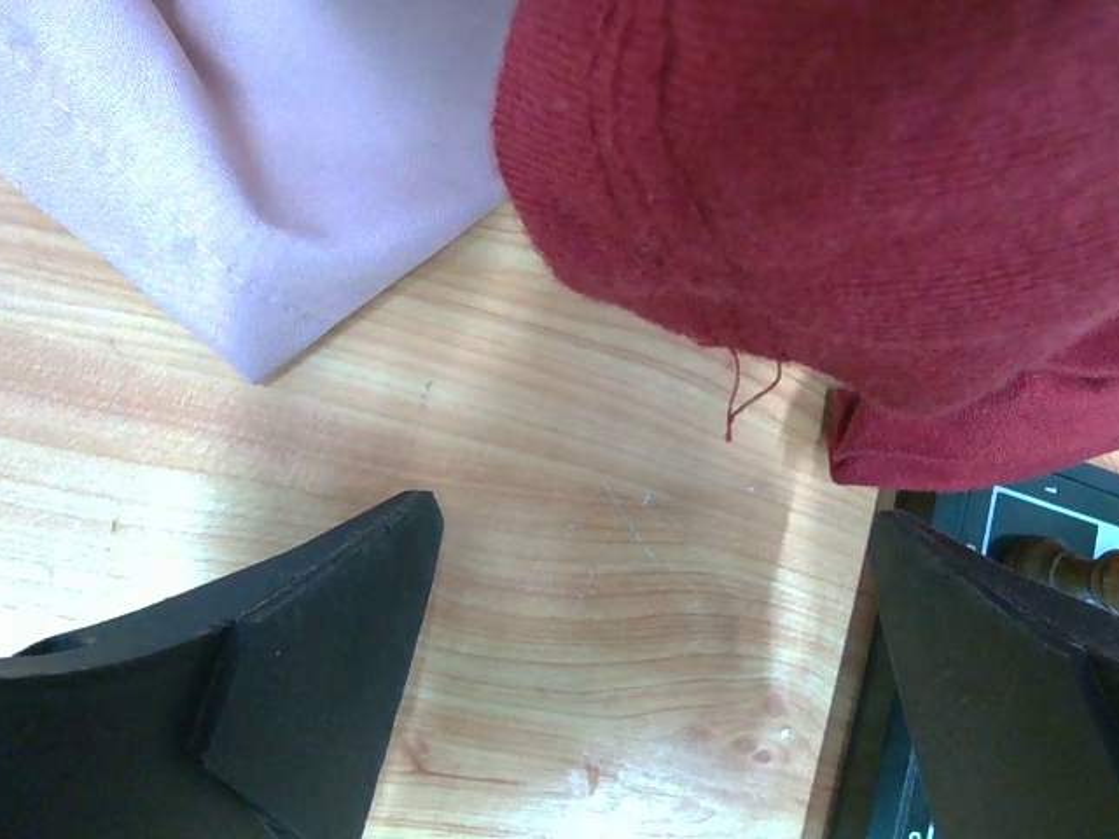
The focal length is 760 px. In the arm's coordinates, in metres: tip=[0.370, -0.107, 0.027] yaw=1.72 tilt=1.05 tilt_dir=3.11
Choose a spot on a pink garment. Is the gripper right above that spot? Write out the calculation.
Pink garment: pixel (247, 140)
Going straight down, the gripper lands at: (628, 522)
Gap right in the image: about -0.078 m
Gap up in the image: about 0.064 m
Image right, in the arm's axes = (cos(yaw), sin(yaw)) = (cos(1.72), sin(1.72)) = (-0.149, 0.989)
Image up, in the arm's axes = (-sin(yaw), cos(yaw)) = (-0.989, -0.149)
Move = gap right * image right + gap up * image up = -0.078 * (-0.149, 0.989) + 0.064 * (-0.989, -0.149) = (-0.052, -0.087) m
Target = tip + move = (0.370, -0.107) + (-0.052, -0.087) = (0.318, -0.194) m
Distance to move = sqrt((-0.052)^2 + (-0.087)^2) = 0.101 m
Lined up (within 0.02 m)? 0.101 >= 0.02, so no
